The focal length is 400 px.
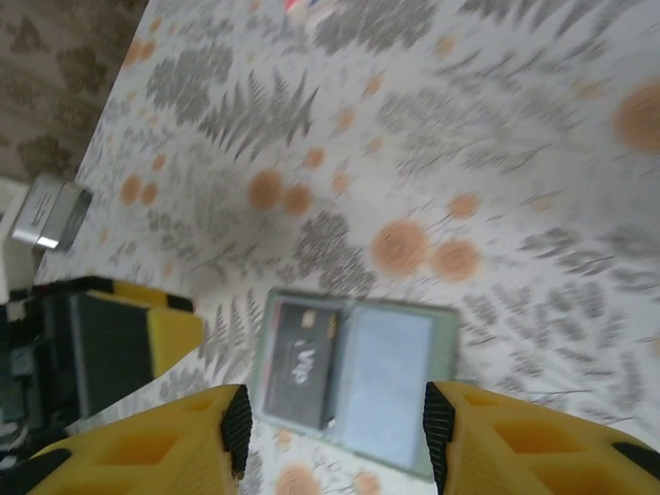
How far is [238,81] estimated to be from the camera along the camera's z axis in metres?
0.427

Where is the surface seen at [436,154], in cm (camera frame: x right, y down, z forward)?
(7.6, -6.8, 29.4)

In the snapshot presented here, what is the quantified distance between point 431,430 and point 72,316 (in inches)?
6.84

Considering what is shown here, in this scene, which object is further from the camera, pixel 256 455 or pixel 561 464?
pixel 256 455

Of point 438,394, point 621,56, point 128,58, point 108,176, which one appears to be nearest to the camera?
point 438,394

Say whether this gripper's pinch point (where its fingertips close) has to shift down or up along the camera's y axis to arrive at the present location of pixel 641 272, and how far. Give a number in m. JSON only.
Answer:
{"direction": "up", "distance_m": 0.022}

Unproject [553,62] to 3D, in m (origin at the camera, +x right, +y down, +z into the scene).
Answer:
(0.147, -0.123, 0.266)

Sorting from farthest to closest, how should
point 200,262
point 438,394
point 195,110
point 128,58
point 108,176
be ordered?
point 128,58 > point 108,176 > point 195,110 > point 200,262 > point 438,394

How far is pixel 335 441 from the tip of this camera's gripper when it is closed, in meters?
0.211

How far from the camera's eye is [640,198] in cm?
22.5

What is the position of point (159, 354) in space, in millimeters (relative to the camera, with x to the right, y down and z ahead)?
(-88, 54, 203)

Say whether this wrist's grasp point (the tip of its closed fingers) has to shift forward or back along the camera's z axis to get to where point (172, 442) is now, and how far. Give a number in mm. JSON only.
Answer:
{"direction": "back", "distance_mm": 24}

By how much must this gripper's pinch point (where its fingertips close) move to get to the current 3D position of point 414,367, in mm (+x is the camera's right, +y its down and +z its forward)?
(51, 43, 168)

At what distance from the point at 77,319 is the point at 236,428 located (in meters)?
0.143

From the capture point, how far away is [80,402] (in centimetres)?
18.6

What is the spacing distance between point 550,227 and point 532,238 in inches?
0.47

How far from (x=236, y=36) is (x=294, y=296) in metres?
0.313

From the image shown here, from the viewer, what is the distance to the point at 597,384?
0.217m

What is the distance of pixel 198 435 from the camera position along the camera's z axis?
0.219 ft

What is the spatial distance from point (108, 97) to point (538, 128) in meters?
0.565

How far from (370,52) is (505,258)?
21.2cm

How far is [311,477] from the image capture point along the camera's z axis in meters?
0.288

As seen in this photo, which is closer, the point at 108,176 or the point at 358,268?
the point at 358,268

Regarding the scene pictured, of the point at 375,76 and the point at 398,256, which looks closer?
the point at 398,256

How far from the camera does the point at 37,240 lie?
22.2 cm

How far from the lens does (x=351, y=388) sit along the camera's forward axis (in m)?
0.278

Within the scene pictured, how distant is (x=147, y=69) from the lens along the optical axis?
53.1cm
